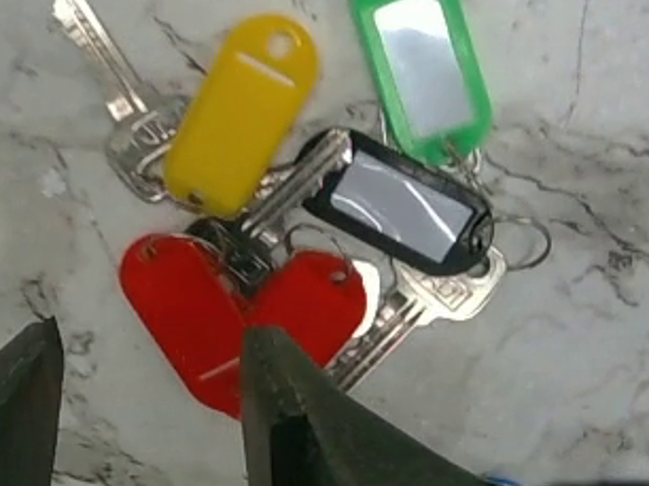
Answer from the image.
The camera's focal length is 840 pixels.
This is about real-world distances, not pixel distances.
distance from the spot at 592,15 to the spot at 575,98 is roughly 1.8 centimetres
The spot at 81,419 lies at roughly 20.5 centimetres from the camera.
The range from the camera to the spot at 206,3 is 18.4 centimetres.
